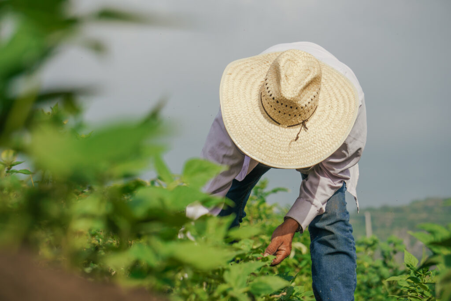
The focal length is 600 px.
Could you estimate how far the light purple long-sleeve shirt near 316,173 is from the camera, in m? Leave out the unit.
1.93

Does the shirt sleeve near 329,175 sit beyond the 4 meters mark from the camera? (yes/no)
No

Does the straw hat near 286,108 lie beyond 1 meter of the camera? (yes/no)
Yes

